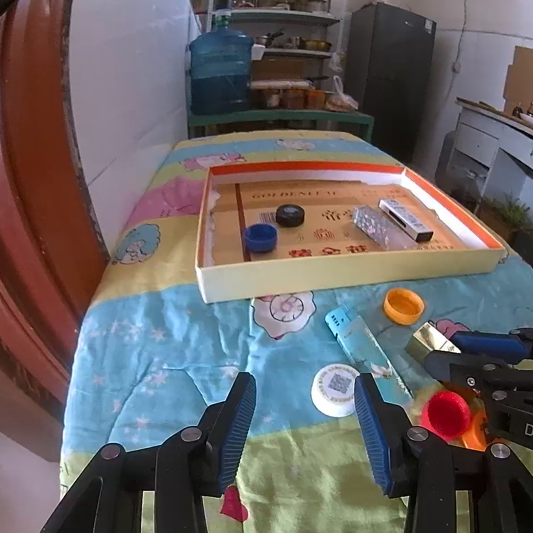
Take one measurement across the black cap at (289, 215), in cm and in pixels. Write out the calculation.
Physical size ≈ 3.0 cm
Edge pixels: (275, 215), (305, 215)
Size in pixels = 305 - 275 = 30 px
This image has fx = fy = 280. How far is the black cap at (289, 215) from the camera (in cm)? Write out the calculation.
Depth = focal length × physical size / size in pixels = 280 × 3.0 / 30 = 28.0 cm
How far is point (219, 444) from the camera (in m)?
0.073
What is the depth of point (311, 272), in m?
0.205
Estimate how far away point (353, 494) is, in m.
0.120
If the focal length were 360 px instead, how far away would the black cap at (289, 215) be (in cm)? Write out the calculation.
Depth = focal length × physical size / size in pixels = 360 × 3.0 / 30 = 36.0 cm
